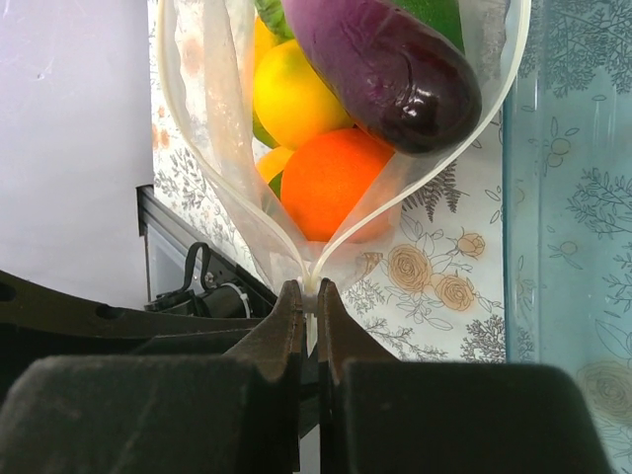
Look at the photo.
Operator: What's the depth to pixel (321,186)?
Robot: 8.3 in
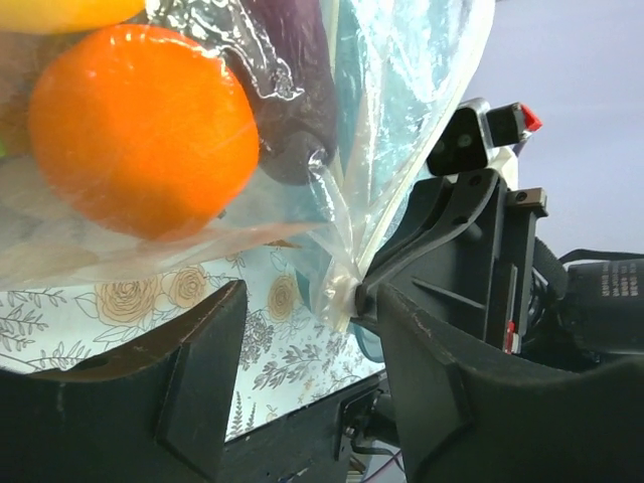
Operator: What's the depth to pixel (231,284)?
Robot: 5.6 in
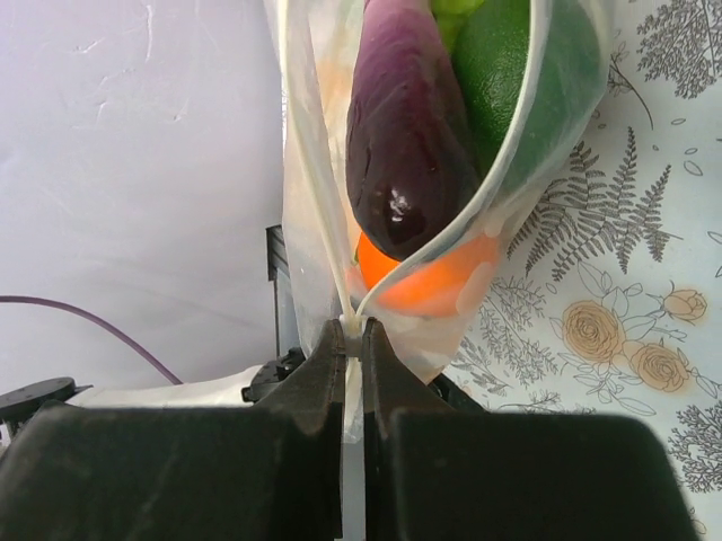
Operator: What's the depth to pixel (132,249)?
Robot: 23.6 in
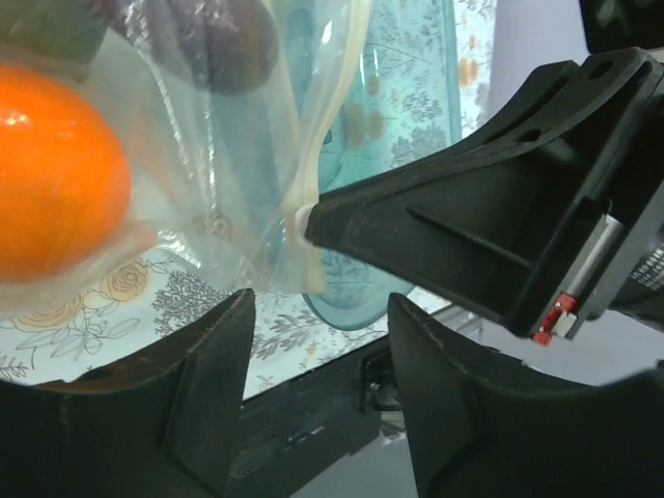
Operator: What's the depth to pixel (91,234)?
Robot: 5.7 in
